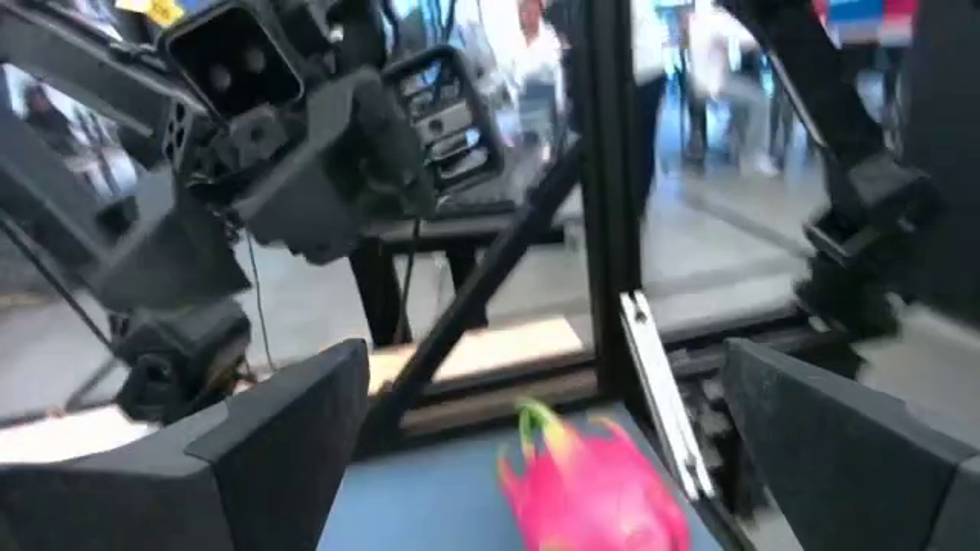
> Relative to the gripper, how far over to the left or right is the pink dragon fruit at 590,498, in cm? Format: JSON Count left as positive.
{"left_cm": -3.9}
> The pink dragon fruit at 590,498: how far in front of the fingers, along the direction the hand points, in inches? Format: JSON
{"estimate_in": 4.2}
